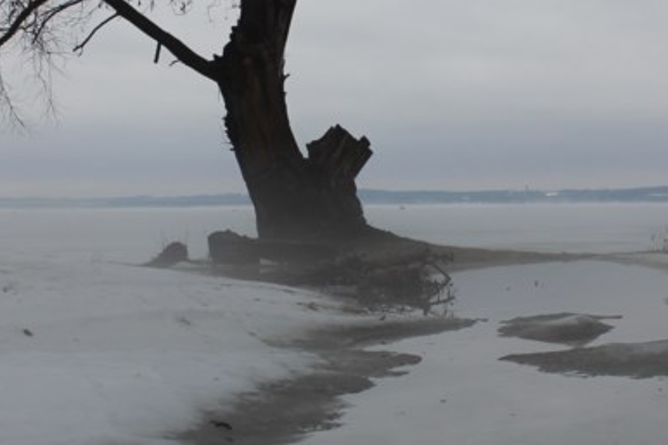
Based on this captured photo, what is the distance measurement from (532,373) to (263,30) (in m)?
10.6

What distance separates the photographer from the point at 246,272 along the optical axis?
16.7m

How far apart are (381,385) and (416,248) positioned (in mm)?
9420

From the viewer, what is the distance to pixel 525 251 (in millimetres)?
21982

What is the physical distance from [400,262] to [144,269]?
3.88m

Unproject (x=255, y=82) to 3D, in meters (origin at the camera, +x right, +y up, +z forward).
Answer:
(-1.30, 2.32, 18.23)

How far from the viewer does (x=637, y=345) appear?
33.3 feet

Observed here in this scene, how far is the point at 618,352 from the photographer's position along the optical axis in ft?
32.5

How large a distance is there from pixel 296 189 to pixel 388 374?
9.44m

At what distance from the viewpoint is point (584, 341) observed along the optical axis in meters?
10.8

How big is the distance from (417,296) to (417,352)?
456 cm

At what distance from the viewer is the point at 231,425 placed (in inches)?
294

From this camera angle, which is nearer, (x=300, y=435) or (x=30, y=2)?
(x=300, y=435)

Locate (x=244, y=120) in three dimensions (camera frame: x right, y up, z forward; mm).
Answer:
(-1487, 1708, 18446)

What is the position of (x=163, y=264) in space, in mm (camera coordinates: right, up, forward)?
(-2961, -708, 19323)

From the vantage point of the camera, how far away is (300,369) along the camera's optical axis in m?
9.46

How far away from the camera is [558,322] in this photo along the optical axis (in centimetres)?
1200

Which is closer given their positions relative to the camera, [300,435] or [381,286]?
[300,435]

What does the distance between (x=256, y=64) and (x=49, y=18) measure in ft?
11.2

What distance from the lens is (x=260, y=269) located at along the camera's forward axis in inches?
671
